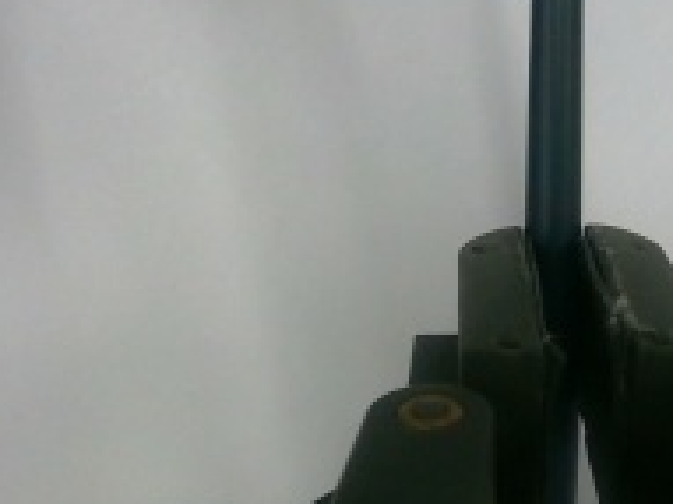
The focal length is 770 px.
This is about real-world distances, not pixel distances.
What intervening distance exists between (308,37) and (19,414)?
124mm

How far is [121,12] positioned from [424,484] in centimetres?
18.9

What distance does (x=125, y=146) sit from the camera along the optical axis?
21.5 cm

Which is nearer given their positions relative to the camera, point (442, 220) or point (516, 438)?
point (516, 438)

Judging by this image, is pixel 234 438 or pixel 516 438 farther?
pixel 234 438

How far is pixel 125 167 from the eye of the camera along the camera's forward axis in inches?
8.44

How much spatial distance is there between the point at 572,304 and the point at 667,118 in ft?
0.302

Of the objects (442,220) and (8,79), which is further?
(8,79)

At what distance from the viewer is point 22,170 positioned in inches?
8.89

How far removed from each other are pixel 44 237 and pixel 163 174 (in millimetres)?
38

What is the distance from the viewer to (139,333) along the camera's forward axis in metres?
0.208

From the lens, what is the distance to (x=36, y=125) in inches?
8.89

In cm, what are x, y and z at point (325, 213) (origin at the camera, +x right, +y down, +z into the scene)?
(-0.2, -0.9, 19.1)

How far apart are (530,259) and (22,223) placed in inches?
6.70

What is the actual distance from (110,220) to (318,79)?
0.215ft

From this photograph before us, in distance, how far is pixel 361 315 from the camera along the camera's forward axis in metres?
0.185

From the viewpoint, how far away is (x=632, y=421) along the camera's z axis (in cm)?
6.9

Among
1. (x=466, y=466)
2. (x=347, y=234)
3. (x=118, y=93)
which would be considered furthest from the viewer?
(x=118, y=93)

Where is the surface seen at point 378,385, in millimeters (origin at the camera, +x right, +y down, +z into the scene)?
(10, 32, 181)

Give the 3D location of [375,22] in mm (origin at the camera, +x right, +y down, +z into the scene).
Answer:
(10, -55, 192)

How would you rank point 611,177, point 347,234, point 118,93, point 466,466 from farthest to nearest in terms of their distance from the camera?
point 118,93 → point 347,234 → point 611,177 → point 466,466

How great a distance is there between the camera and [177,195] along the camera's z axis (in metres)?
0.208

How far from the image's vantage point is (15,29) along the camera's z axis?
0.231m
